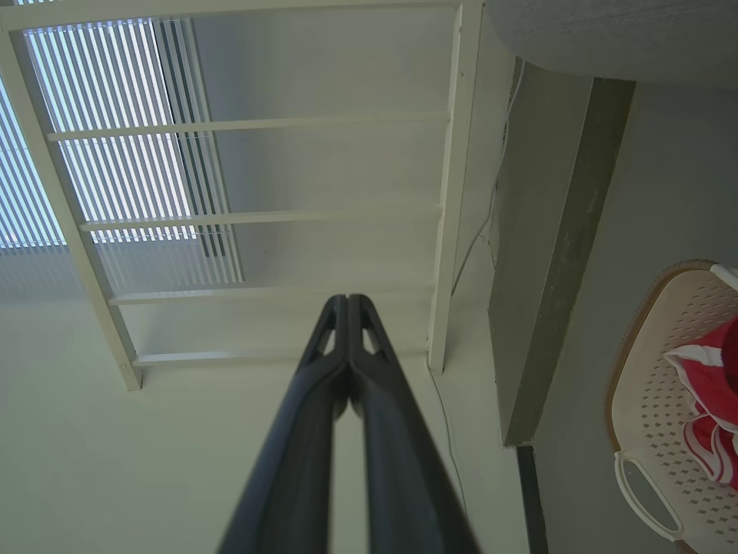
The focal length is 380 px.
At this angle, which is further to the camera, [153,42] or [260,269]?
[260,269]

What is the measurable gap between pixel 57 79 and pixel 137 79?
6.45 inches

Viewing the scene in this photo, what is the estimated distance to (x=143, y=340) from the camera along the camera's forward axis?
1040 mm

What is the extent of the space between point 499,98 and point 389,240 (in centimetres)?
45.3

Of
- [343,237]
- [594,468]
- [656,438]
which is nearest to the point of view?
[656,438]

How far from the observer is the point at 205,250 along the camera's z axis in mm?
940

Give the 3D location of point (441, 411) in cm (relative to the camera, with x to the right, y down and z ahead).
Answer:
(19.7, 36.7, 105.1)

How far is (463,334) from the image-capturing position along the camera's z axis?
1113 millimetres

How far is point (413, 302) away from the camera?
3.650 ft

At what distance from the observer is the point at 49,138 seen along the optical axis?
2.237 ft

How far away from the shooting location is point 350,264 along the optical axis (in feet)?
3.715

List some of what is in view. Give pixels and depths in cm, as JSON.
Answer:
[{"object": "basket", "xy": [652, 400], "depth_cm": 51.2}]

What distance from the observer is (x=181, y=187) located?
821 mm

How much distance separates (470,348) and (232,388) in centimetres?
68.3

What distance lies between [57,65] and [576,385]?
1258 mm

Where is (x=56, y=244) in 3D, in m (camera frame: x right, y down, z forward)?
(-0.938, -0.098, 1.038)

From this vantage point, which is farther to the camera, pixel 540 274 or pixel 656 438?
pixel 540 274

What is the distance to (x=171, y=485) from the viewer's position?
0.943m
